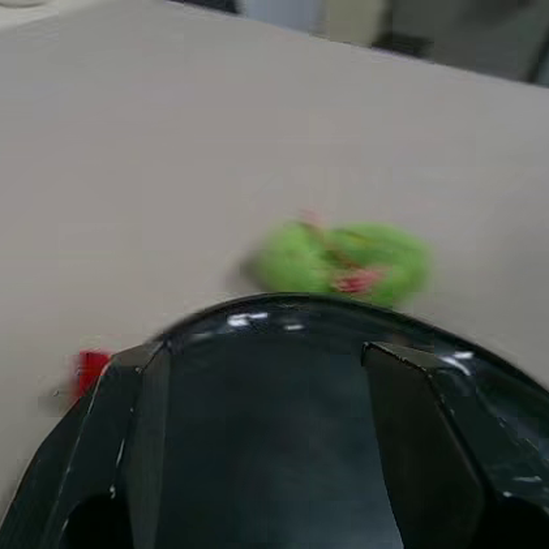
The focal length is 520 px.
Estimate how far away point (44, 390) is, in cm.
19.9
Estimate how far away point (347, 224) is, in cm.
31.6
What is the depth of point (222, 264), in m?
0.274
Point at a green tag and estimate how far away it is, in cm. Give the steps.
Position in the image: (342, 256)
Edge pixels: (258, 248), (428, 272)
Size in pixels = sqrt((428 - 258)^2 + (272 - 248)^2) = 172 px
Real size ≈ 9.0 cm
Depth = focal length * real size / size in pixels = 520 * 9.0 / 172 = 27.2 cm
